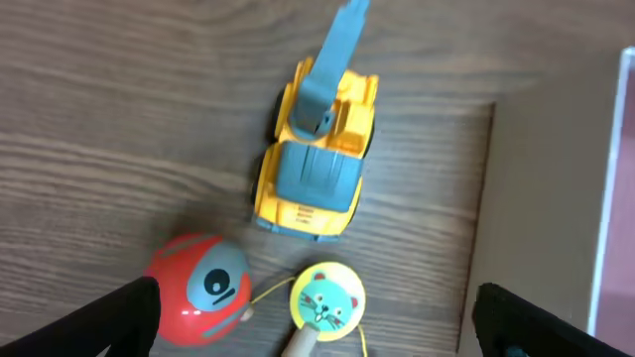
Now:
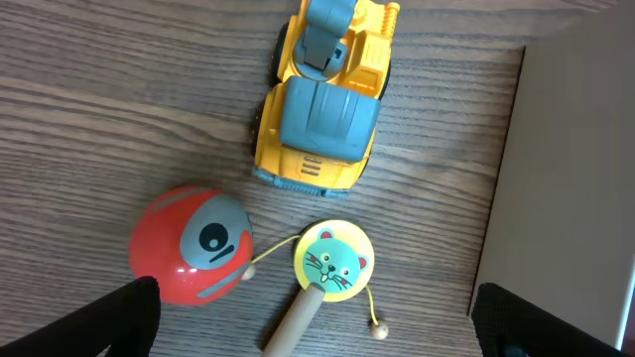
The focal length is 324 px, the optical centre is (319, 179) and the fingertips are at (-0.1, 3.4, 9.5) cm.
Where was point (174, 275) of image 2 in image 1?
[180, 317]
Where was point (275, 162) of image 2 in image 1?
[272, 211]
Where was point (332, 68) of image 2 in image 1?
[322, 131]
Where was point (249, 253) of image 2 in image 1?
[248, 295]
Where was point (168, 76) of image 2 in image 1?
[176, 134]
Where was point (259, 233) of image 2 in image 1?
[258, 275]
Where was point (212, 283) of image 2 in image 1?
[215, 324]
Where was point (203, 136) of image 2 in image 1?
[207, 186]
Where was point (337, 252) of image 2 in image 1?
[330, 292]
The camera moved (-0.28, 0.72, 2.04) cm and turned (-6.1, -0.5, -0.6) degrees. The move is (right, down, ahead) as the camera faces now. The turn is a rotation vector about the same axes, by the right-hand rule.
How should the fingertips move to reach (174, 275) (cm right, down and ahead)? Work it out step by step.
Same point in image 1: (180, 317)
Lens distortion: small, but the parallax is too slight for a reliable depth
Depth by eye ≈ 13.8 cm
Right of the camera = (x - centre x) · depth / focal length = (174 - 319) · 13.8 / 324 = -6.2 cm
Down from the camera = (y - centre y) · depth / focal length = (275 - 179) · 13.8 / 324 = 4.1 cm
From the fingertips = (right, down, depth) - fingertips = (-6.2, 4.1, 13.8) - (-0.1, 3.4, 9.5) = (-6.1, 0.7, 4.3) cm
Between the fingers? no
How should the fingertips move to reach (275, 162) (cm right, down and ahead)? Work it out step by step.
Same point in image 1: (272, 211)
Lens distortion: small, but the parallax is too slight for a reliable depth
Depth by eye ≈ 15.7 cm
Right of the camera = (x - centre x) · depth / focal length = (275 - 319) · 15.7 / 324 = -2.1 cm
Down from the camera = (y - centre y) · depth / focal length = (162 - 179) · 15.7 / 324 = -0.8 cm
From the fingertips = (right, down, depth) - fingertips = (-2.1, -0.8, 15.7) - (-0.1, 3.4, 9.5) = (-2.0, -4.2, 6.2) cm
Between the fingers? no
